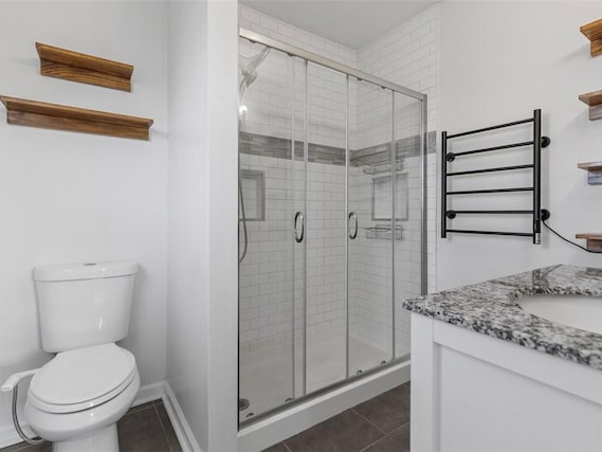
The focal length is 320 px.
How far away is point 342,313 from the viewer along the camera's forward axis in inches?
82.7

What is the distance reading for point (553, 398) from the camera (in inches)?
23.9

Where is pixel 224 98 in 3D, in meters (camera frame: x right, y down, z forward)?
(-0.33, -0.54, 1.37)

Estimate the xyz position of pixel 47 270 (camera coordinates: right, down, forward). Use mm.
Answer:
(-1253, 219, 1556)

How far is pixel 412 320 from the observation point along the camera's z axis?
84 centimetres

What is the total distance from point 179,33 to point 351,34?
1584 millimetres

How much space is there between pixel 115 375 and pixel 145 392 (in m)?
0.75

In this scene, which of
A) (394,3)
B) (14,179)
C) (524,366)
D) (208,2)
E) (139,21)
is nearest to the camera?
(524,366)

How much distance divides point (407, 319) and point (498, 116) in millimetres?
1425

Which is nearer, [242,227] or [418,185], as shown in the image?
[242,227]

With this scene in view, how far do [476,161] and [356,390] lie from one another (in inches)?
63.4

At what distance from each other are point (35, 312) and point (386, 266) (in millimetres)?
2093

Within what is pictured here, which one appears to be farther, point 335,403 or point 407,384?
point 407,384

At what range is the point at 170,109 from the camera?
1.92 metres

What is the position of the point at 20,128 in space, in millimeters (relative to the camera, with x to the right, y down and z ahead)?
(-1421, -493, 1596)

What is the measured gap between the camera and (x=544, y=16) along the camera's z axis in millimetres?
1772

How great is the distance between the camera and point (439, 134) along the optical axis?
90.6 inches

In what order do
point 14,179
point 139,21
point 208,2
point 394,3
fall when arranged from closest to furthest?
1. point 208,2
2. point 14,179
3. point 139,21
4. point 394,3

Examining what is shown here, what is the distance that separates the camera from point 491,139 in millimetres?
2021

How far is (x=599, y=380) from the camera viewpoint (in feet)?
1.78

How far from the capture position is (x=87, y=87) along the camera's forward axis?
176 cm

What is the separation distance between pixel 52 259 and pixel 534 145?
2.63 meters

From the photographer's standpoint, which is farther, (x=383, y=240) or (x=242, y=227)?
(x=383, y=240)
